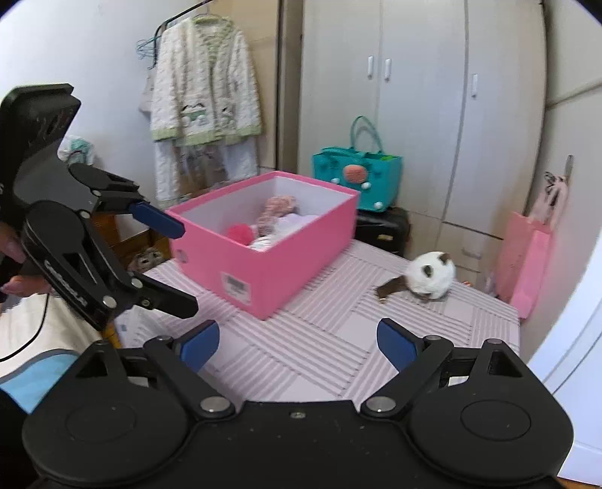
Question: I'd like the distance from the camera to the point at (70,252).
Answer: 11.0cm

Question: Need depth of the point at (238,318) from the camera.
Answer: 37.4cm

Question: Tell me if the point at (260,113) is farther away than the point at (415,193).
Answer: Yep

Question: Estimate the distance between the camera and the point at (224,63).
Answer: 105.5cm

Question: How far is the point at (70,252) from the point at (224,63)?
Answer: 134.7cm

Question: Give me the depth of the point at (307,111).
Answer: 113.2cm

